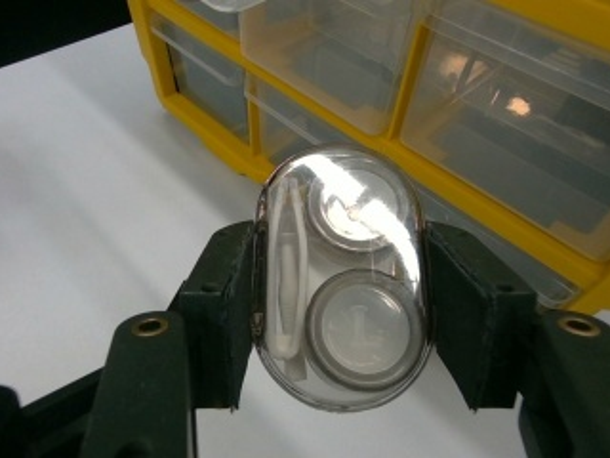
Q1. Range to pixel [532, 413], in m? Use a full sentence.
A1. The camera sees pixel [532, 413] at a depth of 0.064 metres.

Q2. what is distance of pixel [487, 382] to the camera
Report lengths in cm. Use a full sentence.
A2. The camera sees pixel [487, 382] at a depth of 6.9 centimetres.

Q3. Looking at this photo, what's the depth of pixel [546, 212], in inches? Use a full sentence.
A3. The camera sees pixel [546, 212] at a depth of 7.3 inches.

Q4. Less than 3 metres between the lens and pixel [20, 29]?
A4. yes

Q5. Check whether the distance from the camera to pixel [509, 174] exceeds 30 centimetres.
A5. no

